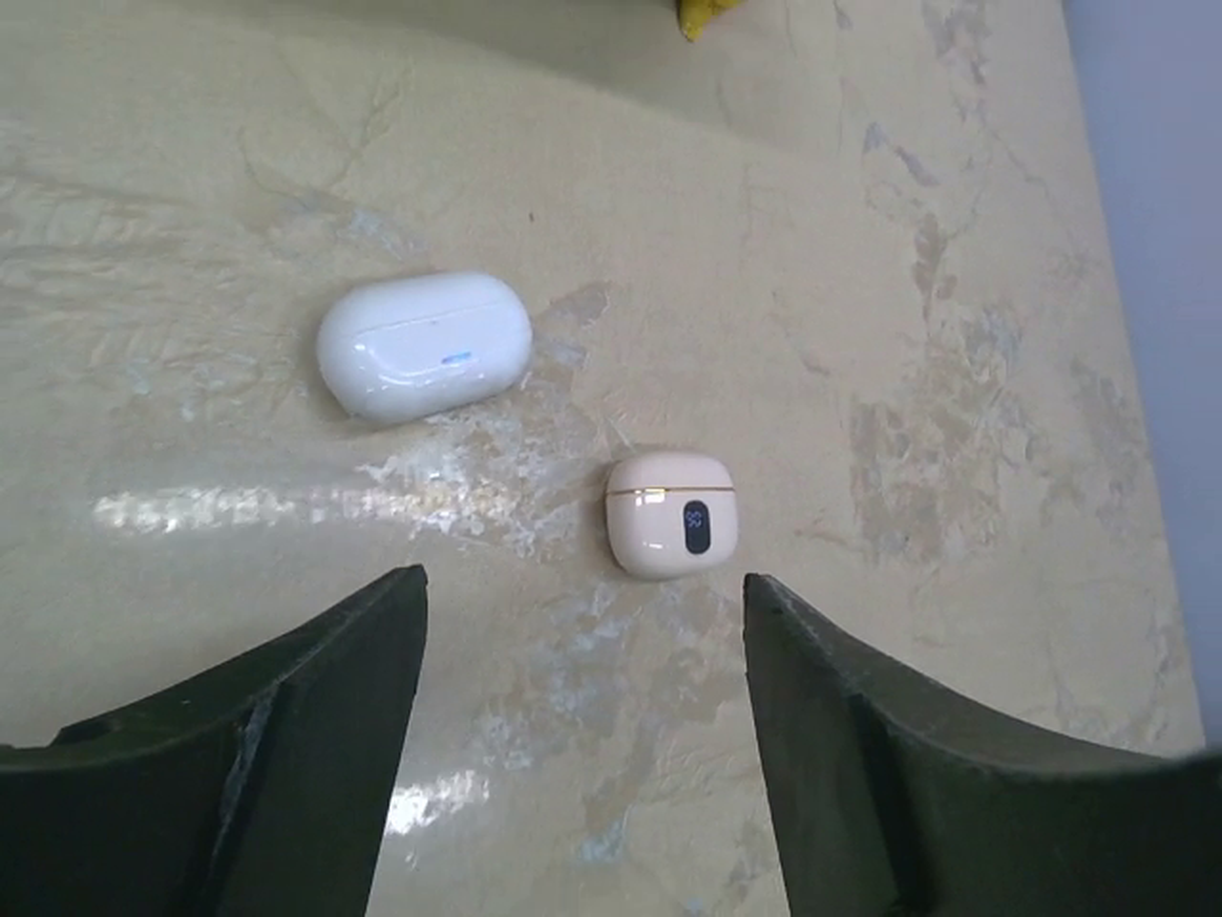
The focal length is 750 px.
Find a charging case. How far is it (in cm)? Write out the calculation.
Pixel: (673, 511)
Endpoints: (664, 451), (678, 575)
Apparent size = sqrt((678 - 664)**2 + (575 - 451)**2) = 125 px
Physical size ~ 4.3 cm
Distance from the camera = focal length * physical size / apparent size = 750 * 4.3 / 125 = 25.8 cm
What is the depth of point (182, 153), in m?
0.203
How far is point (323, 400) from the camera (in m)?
0.216
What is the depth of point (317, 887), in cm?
9.3
